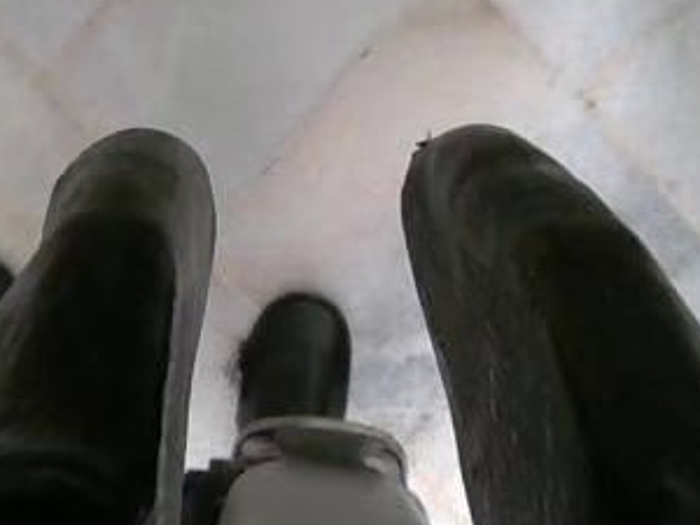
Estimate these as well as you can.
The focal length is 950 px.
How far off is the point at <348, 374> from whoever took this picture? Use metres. About 0.64 metres.
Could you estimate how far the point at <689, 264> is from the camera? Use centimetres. About 67 centimetres.
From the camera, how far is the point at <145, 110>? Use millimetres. About 620 millimetres.
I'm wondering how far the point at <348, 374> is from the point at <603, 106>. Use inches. About 10 inches.
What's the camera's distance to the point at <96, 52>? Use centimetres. About 61 centimetres.
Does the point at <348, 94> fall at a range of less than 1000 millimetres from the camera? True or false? True.
